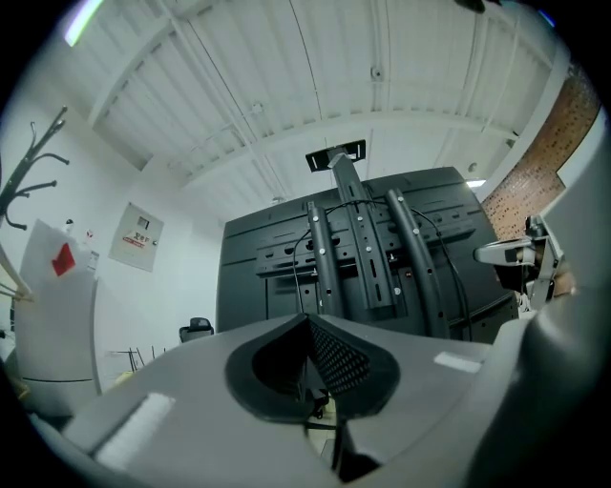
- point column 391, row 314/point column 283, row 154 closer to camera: Point column 391, row 314.
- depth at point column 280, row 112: 1.1 meters.
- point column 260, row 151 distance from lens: 1.3 meters.
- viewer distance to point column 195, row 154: 1.3 meters.
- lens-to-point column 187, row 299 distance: 1.4 meters.
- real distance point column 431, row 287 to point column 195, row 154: 2.3 meters.
